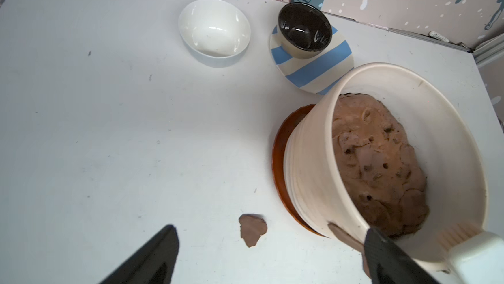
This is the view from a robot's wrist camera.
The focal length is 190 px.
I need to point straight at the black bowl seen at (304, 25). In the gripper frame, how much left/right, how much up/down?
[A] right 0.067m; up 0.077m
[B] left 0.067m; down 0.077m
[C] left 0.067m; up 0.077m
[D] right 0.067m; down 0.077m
[A] right 0.067m; up 0.077m
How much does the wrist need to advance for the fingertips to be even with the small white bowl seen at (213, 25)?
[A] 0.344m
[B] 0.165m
[A] 0.344m
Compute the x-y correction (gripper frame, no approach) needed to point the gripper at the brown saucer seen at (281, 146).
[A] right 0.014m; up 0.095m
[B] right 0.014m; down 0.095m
[B] right 0.014m; down 0.095m
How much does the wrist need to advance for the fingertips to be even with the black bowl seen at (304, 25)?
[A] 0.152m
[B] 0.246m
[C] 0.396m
[C] 0.396m
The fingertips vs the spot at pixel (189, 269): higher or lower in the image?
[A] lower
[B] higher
[B] higher
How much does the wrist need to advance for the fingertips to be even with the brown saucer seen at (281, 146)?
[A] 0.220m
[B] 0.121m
[A] 0.220m
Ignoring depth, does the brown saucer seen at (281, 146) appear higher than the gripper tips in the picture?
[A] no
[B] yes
[B] yes
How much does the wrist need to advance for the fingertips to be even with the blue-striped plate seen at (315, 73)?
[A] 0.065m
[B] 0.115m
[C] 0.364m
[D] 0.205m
[C] 0.364m
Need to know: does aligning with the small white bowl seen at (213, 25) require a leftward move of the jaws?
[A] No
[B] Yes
[B] Yes
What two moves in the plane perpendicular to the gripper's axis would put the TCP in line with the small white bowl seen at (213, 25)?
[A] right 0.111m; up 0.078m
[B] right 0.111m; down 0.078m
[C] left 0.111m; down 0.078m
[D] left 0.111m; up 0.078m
[D] left 0.111m; up 0.078m
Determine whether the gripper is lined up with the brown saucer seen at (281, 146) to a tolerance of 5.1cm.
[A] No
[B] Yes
[A] No
